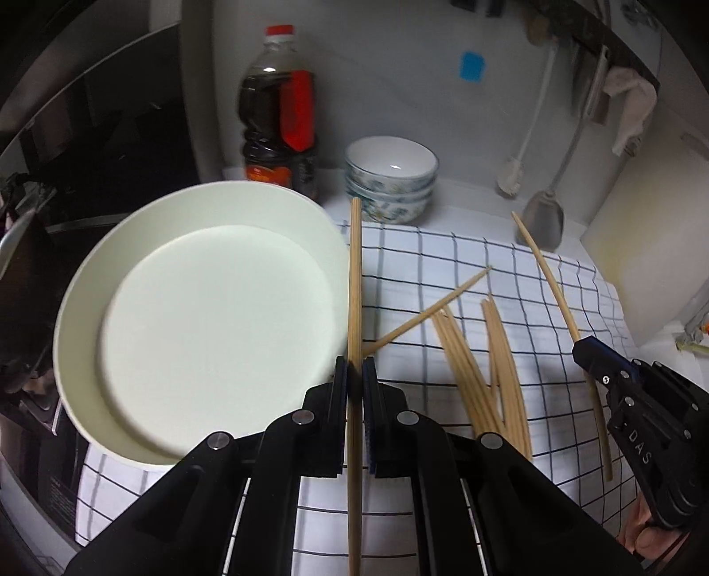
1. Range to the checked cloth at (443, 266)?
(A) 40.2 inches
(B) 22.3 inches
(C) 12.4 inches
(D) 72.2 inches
(C) 12.4 inches
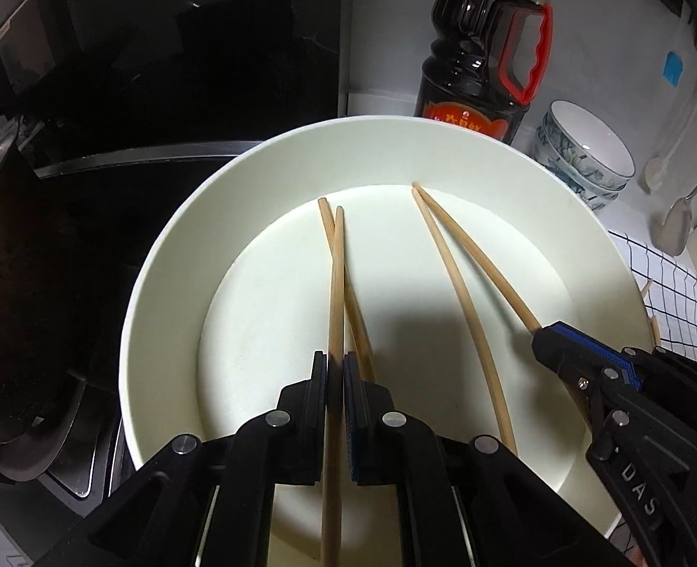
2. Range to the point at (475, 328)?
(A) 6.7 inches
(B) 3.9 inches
(A) 6.7 inches
